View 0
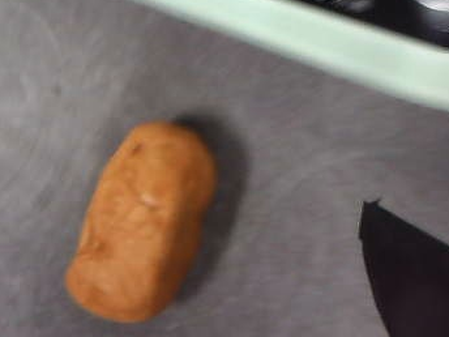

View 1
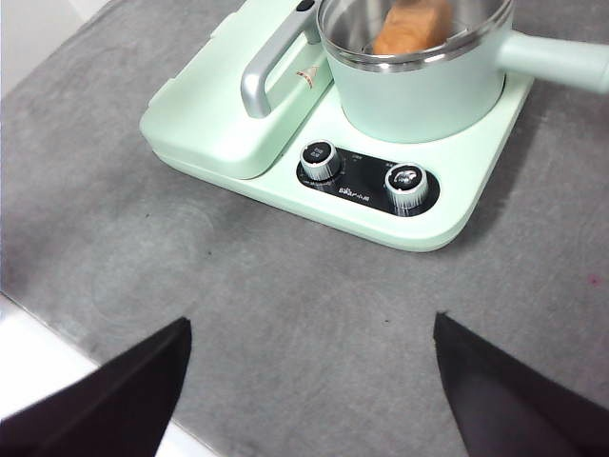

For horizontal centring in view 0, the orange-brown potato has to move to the right.
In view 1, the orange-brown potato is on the right.
